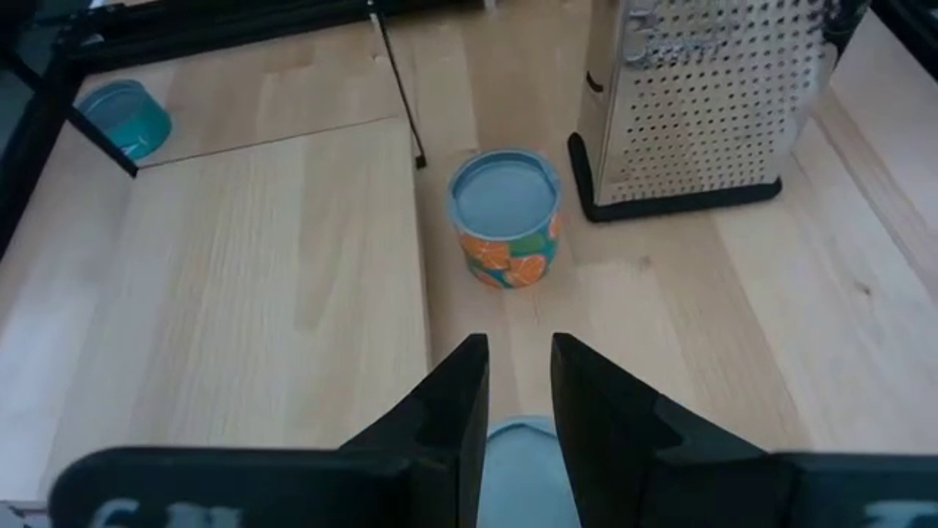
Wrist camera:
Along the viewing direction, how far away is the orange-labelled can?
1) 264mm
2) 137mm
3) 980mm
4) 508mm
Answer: 1
